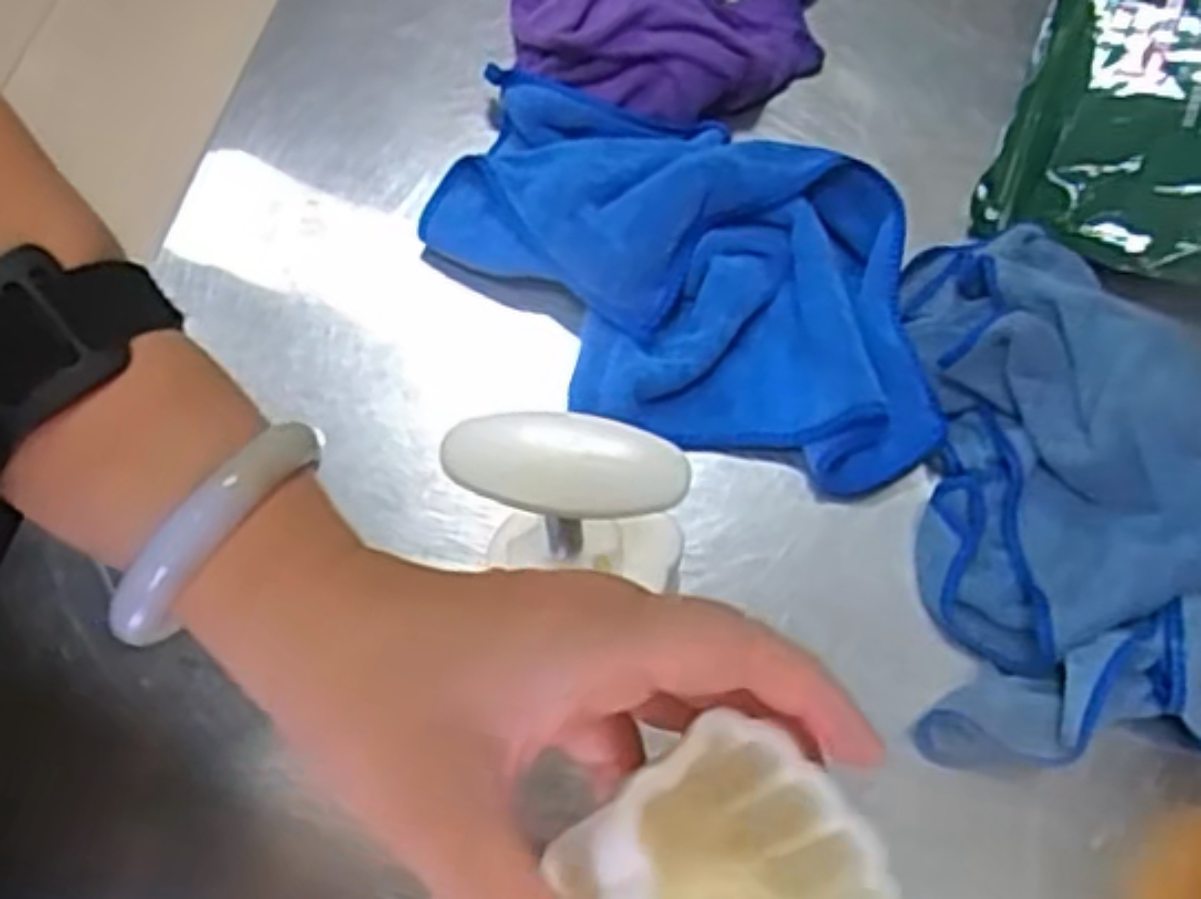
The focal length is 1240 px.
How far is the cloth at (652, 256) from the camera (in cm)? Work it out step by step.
Edges: (416, 232), (940, 411)
True size ≈ 22.6 cm
Size in pixels = √((940 - 416)² + (411 - 232)²) = 554 px
Depth = focal length × true size / size in pixels = 1240 × 22.6 / 554 = 50.6 cm
